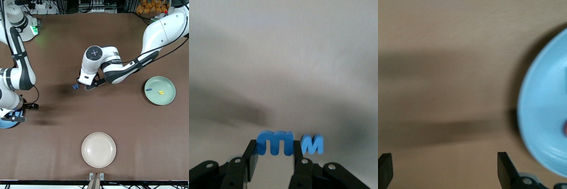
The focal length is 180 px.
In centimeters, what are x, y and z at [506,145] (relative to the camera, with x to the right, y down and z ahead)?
(4.4, 6.7, 23.9)

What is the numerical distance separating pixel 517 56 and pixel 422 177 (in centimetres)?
20.0

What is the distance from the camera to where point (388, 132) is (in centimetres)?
22.1

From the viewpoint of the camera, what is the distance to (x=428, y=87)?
0.211 meters

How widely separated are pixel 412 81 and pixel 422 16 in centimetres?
7.5

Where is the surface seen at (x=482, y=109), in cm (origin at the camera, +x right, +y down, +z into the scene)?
(1.1, 1.9, 22.3)

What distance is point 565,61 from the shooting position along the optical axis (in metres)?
0.212

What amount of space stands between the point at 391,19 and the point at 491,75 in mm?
130

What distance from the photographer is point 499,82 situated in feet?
0.710

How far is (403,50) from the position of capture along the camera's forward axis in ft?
0.648

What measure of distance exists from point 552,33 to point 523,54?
0.039m

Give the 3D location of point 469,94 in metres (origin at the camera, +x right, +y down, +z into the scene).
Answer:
(-0.004, 0.000, 0.217)

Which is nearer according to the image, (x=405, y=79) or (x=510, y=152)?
(x=405, y=79)

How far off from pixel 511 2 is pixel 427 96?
0.143 meters

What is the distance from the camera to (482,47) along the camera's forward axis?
20.5 cm

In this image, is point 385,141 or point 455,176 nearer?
point 385,141

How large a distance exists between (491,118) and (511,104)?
30 mm

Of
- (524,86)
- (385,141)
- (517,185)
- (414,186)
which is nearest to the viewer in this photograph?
(517,185)

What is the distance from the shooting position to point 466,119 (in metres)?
0.225

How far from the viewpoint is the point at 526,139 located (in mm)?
211

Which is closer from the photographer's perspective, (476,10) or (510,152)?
(476,10)

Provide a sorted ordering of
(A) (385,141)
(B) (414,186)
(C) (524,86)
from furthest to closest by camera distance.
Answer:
(B) (414,186) → (A) (385,141) → (C) (524,86)

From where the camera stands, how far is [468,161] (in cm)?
24.0
